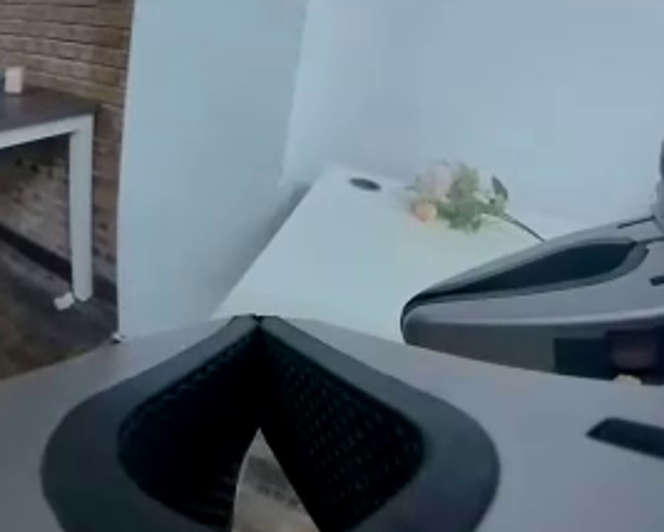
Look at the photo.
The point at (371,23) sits 72.5 centimetres from the camera.
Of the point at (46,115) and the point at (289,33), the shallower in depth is the point at (289,33).
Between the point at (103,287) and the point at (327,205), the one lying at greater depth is the point at (103,287).
